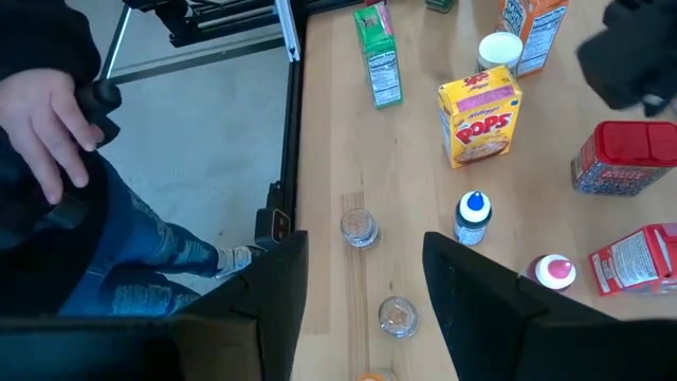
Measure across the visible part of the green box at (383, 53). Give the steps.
Real size ≈ 4.0 cm
Opposite edges: (364, 58), (396, 51)
Apparent size = √((396 - 364)² + (58 - 51)²) = 33 px
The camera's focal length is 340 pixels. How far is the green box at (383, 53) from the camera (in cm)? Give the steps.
Depth = focal length · real size / apparent size = 340 · 4.0 / 33 = 41.2 cm
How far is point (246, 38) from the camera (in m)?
1.969
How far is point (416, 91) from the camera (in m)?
0.511
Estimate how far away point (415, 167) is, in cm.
46.3
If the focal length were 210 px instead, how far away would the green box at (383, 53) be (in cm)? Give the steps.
Depth = focal length · real size / apparent size = 210 · 4.0 / 33 = 25.5 cm
